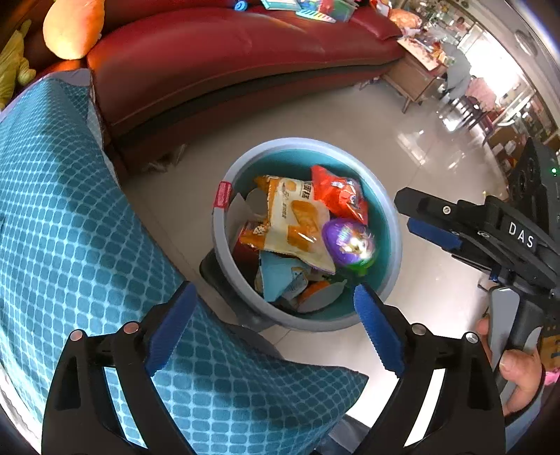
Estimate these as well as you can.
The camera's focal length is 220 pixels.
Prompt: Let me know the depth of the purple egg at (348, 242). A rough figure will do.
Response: approximately 9 in

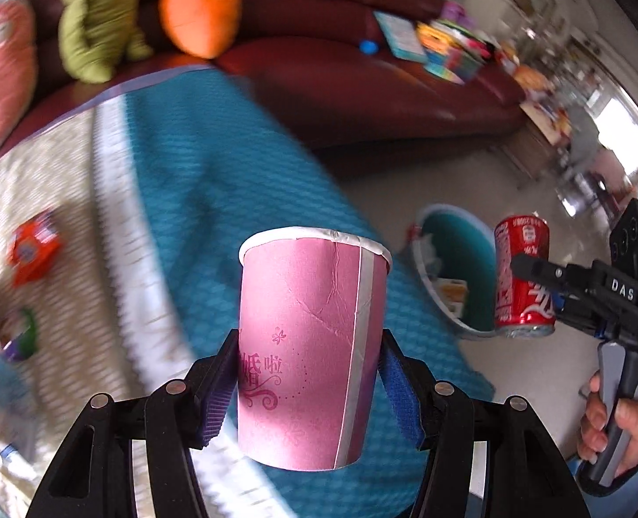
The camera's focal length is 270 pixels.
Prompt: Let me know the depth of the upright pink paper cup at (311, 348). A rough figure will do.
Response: approximately 3 in

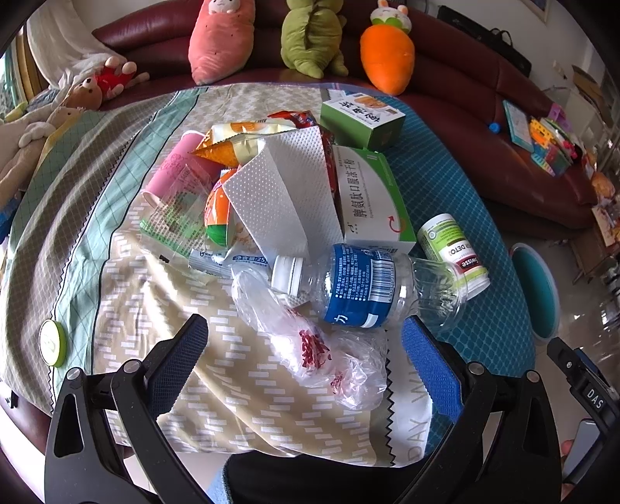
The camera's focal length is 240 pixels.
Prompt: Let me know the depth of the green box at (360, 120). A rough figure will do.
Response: approximately 11 in

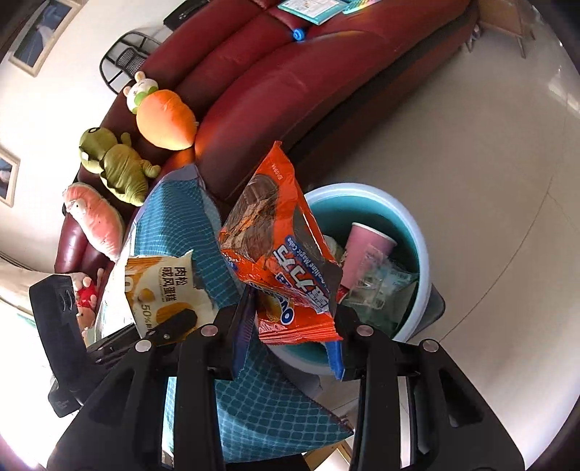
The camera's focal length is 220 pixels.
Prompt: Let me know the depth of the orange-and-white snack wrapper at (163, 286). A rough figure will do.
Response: approximately 7 in

